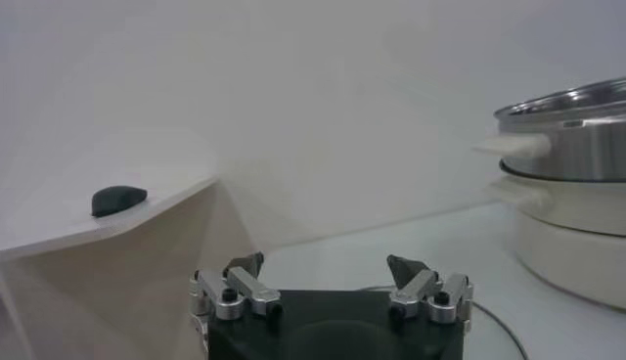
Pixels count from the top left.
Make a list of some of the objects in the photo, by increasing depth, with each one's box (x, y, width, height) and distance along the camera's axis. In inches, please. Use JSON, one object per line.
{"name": "metal steamer pot", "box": [478, 77, 148, 105], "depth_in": 12.5}
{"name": "white electric cooking pot", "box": [476, 78, 150, 230], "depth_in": 13.0}
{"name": "black computer mouse", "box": [92, 186, 55, 31], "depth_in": 20.4}
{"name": "white corner shelf", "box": [0, 164, 217, 97], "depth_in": 29.3}

